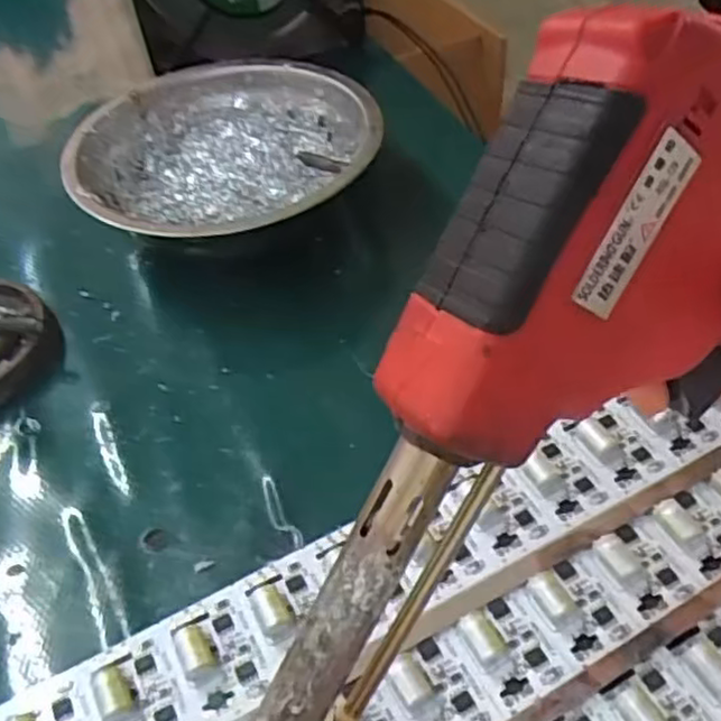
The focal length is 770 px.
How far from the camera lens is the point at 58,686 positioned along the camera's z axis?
20.9 cm

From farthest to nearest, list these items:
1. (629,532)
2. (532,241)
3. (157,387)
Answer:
(157,387) → (629,532) → (532,241)

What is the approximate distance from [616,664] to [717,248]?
4.39 inches

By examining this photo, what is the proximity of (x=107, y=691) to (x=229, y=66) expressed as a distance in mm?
284

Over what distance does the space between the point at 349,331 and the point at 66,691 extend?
0.509 ft

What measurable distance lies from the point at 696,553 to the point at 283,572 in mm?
119

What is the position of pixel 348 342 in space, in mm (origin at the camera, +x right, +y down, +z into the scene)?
(-5, -7, 292)

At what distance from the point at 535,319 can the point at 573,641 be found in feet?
0.373

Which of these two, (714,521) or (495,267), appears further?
(714,521)

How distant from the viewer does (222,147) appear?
1.146 ft

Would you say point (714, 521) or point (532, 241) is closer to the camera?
point (532, 241)

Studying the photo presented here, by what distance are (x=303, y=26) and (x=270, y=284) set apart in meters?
0.203

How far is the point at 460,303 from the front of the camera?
13.6 centimetres

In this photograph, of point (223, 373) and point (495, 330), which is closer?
point (495, 330)

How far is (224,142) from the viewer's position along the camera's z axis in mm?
350

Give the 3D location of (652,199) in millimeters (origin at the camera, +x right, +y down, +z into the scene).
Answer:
(50, -28, 132)

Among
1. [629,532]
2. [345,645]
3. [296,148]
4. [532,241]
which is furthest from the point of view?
[296,148]

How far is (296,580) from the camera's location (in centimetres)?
22.2

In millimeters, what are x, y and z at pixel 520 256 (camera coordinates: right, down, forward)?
(27, -17, 128)

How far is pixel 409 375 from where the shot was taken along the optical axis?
14.1 cm

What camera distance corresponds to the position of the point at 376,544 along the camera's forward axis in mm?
148

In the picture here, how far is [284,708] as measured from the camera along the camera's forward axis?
0.154 meters

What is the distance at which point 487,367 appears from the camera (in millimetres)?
131
